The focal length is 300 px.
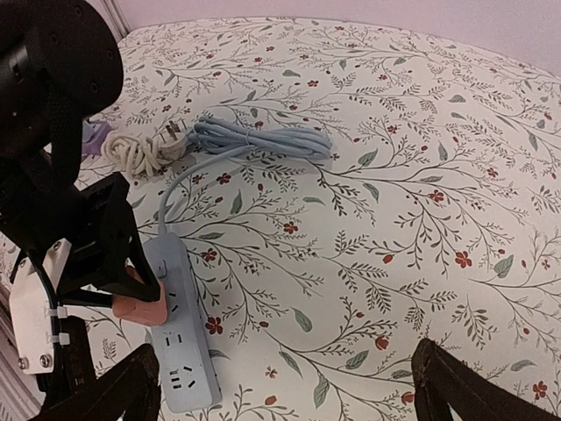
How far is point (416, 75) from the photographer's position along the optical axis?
40.0cm

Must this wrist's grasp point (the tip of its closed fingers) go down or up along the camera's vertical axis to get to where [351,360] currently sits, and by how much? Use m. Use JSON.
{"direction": "down", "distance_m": 0.077}

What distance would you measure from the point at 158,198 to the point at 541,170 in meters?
0.499

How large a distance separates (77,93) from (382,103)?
0.375m

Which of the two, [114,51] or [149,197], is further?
[149,197]

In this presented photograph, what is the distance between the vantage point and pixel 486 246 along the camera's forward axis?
258mm

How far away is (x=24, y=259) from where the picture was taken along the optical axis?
141 mm

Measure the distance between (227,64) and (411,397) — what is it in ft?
1.776

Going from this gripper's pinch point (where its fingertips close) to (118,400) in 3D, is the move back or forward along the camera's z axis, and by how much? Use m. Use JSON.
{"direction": "back", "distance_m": 0.029}

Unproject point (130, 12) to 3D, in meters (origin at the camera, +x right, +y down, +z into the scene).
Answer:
(-0.433, -0.561, 0.653)

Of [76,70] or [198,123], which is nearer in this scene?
[76,70]

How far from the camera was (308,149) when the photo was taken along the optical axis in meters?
0.324

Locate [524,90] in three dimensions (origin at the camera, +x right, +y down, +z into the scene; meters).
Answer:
(0.411, -0.200, 0.362)

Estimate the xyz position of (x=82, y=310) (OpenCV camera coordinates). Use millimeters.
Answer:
(-235, 121, 286)

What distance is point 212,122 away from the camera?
35.4cm

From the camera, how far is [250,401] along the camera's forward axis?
8.79 inches

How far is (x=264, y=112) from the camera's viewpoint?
0.398m

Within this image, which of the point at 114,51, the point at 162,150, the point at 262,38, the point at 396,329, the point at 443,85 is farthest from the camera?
the point at 262,38

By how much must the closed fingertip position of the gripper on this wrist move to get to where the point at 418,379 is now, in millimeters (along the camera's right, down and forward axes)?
(47, 7, -7)

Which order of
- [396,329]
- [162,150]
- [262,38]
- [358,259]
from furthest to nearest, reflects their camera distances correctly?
1. [262,38]
2. [162,150]
3. [358,259]
4. [396,329]

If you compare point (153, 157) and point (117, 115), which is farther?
point (117, 115)

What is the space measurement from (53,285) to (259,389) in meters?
0.188

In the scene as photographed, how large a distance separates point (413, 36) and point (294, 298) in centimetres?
51.2

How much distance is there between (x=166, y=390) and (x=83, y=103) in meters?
0.231

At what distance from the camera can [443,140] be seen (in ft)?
1.086

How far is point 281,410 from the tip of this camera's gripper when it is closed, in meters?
0.171

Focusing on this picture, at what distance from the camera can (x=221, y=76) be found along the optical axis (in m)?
0.463
